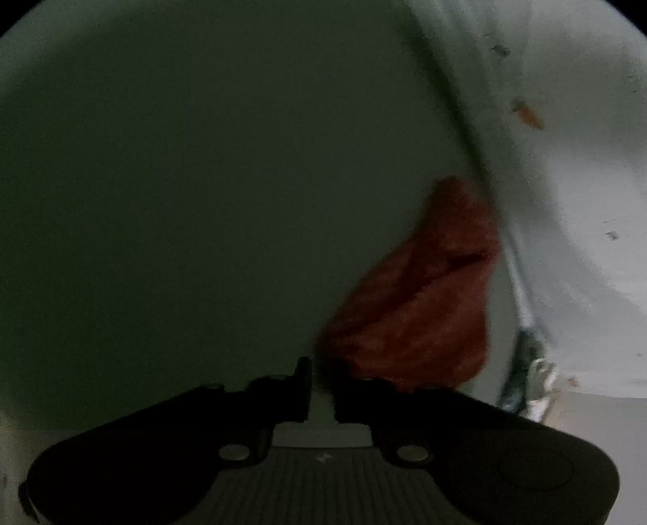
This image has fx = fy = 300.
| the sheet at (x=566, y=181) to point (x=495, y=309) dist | 28.1 cm |
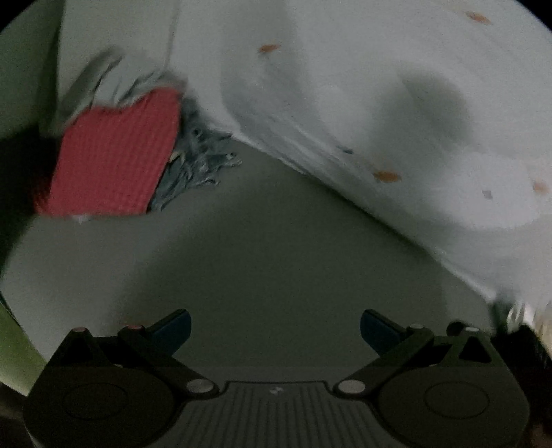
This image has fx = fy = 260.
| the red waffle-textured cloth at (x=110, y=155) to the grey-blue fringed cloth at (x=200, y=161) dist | 19.6 cm |
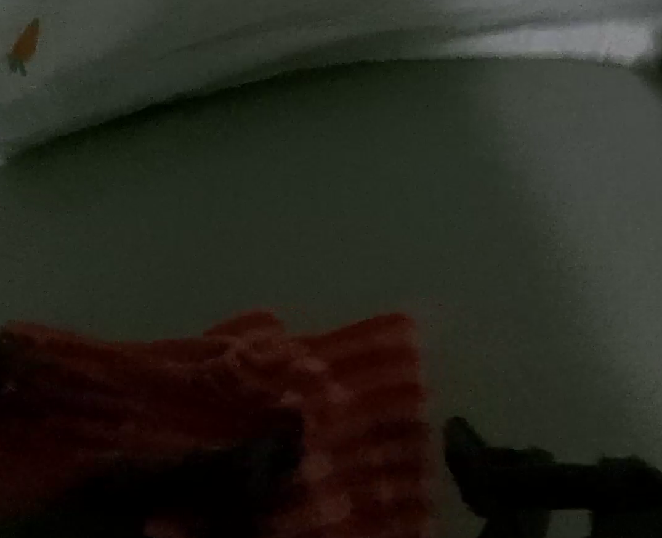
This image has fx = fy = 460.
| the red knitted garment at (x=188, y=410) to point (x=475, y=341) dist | 13.7 cm |
